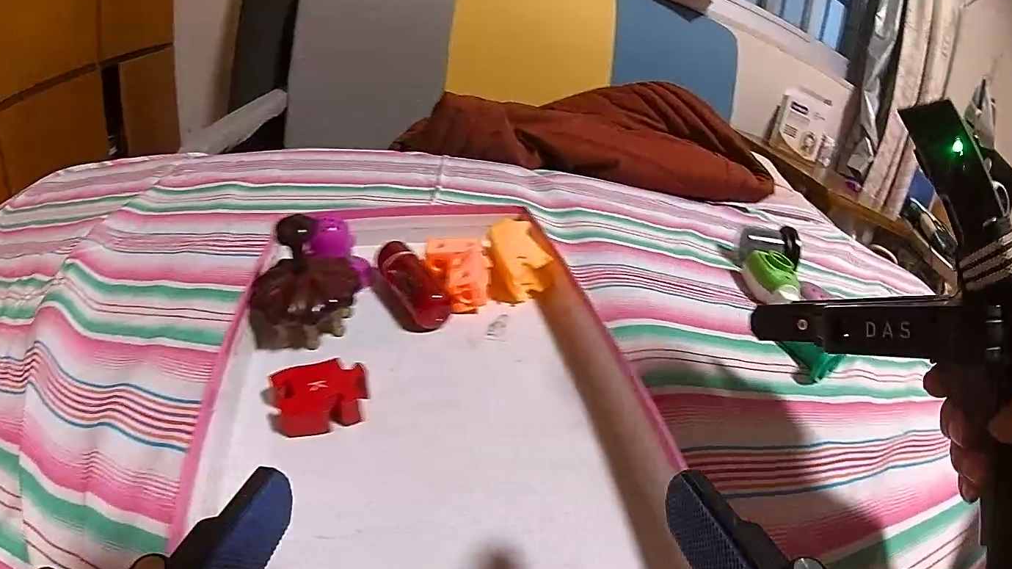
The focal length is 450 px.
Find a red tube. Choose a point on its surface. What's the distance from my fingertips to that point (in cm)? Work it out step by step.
Where the fingertips would meet: pixel (476, 454), depth ≈ 13.1 cm
Red tube: pixel (414, 285), depth ≈ 24.7 cm
Ahead = object depth − fingertip depth = 24.7 − 13.1 = 11.6 cm
Right of the fingertips ≈ -3.5 cm
Down from the fingertips ≈ -6.3 cm
Total distance = √(ahead² + right² + down²) = √(11.6² + (-3.5)² + (-6.3)²) = 13.7 cm
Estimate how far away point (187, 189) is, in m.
0.405
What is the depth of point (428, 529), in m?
0.166
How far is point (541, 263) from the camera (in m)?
0.275
